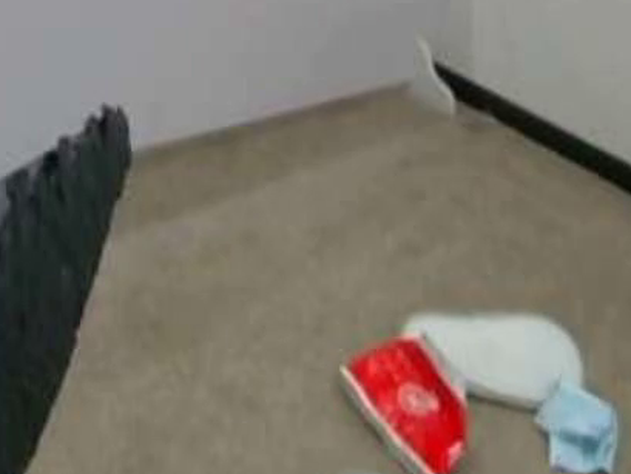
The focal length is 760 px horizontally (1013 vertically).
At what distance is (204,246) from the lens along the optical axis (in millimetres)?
1114

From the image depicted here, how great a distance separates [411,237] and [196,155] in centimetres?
39.0

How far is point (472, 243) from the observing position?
4.269 feet

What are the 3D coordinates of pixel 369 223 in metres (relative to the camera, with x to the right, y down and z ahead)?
(0.097, -0.020, 1.282)

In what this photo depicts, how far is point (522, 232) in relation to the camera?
1377 millimetres

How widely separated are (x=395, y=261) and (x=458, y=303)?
0.383ft

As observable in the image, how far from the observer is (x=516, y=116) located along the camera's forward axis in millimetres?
1786

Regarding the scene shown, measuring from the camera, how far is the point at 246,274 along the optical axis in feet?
3.547

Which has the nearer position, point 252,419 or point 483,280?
point 252,419

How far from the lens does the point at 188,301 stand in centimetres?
100.4

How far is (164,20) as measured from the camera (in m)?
1.202

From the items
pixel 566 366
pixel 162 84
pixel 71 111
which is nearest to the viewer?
pixel 566 366

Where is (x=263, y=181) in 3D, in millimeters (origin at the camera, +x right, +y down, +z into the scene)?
(-85, -74, 1305)

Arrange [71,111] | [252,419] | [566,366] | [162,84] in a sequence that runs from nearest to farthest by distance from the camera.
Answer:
1. [252,419]
2. [566,366]
3. [71,111]
4. [162,84]

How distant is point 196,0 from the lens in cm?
123.8

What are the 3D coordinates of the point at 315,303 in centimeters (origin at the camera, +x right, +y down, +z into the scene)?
(0.5, 6.7, 106.2)

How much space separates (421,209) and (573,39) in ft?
1.962

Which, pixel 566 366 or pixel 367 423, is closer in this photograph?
pixel 367 423

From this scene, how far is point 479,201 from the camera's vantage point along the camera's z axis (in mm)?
1445

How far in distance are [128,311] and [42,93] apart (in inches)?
11.44

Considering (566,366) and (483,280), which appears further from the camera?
(483,280)

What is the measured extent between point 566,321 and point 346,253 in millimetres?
357

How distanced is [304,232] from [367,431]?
0.378 meters
